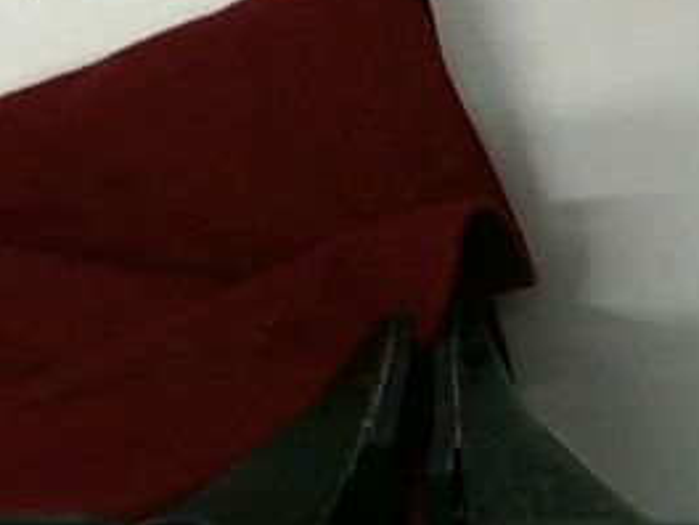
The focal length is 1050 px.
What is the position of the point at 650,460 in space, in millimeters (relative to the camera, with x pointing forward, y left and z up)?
(159, -46, -30)

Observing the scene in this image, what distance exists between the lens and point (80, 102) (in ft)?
0.618

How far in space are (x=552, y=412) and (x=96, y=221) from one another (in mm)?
84

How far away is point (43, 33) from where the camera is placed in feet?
0.692

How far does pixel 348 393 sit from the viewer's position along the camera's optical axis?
4.37 inches

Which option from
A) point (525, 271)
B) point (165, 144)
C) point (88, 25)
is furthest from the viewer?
point (88, 25)

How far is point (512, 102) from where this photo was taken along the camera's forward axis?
0.172m

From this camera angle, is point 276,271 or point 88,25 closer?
point 276,271

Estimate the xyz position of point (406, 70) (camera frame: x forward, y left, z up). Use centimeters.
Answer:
(17.0, -1.0, 3.2)

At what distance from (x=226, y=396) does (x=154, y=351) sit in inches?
0.58

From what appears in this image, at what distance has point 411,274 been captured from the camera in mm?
157

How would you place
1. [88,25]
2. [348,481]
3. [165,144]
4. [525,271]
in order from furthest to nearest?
[88,25] > [165,144] > [525,271] > [348,481]

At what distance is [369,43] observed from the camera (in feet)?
0.567

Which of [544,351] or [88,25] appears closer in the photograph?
[544,351]

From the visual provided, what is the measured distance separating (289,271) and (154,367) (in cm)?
2.8

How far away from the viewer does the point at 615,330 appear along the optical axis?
0.163 meters

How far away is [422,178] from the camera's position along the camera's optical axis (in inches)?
6.59

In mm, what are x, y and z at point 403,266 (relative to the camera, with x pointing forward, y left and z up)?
(158, -8, 0)

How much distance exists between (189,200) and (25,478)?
0.054m

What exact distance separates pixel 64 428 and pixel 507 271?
0.257 feet

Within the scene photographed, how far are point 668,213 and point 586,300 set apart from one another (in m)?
0.019

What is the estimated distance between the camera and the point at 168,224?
0.182 meters

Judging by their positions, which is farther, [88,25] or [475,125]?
[88,25]
